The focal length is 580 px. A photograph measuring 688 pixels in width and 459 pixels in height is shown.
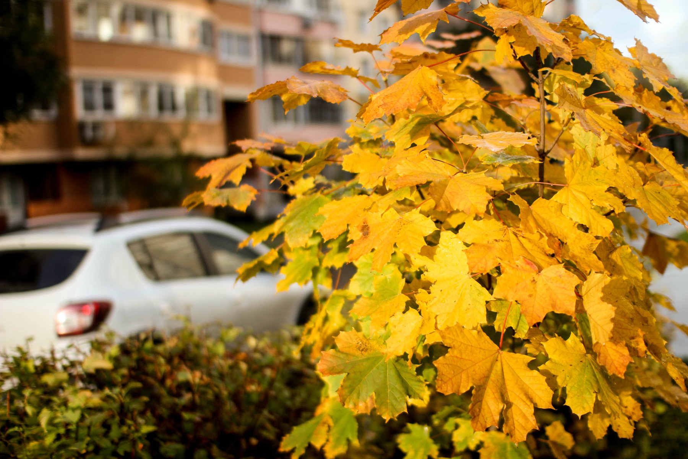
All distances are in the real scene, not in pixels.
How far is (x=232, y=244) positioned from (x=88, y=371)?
3.64 meters

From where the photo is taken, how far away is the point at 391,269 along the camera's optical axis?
165 cm

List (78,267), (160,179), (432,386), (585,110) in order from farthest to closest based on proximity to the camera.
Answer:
1. (160,179)
2. (78,267)
3. (432,386)
4. (585,110)

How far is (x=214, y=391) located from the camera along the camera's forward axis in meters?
2.68

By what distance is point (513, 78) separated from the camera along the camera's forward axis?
238cm

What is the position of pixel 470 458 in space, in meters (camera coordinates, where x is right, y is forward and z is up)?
(0.58, 2.66, -1.06)

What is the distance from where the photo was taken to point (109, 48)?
23.3 meters

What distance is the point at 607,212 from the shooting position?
1623 millimetres

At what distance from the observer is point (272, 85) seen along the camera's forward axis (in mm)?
1643

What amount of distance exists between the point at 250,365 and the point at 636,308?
2114mm

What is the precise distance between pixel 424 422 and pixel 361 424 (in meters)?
0.61

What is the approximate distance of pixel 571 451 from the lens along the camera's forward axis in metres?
2.90

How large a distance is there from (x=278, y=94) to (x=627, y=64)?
1.01 m

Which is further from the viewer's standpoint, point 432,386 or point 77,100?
point 77,100

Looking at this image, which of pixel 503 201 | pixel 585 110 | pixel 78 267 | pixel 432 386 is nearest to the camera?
pixel 585 110

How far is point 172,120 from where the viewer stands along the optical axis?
24.9 meters

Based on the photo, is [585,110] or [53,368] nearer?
[585,110]

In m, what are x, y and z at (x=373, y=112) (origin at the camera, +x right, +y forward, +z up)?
(0.08, 1.49, 0.30)

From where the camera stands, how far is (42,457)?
183 cm

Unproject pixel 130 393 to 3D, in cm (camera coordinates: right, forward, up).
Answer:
(-92, 249, -71)

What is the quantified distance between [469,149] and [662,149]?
68 cm

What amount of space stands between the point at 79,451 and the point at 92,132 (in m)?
23.6

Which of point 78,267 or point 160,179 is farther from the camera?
point 160,179
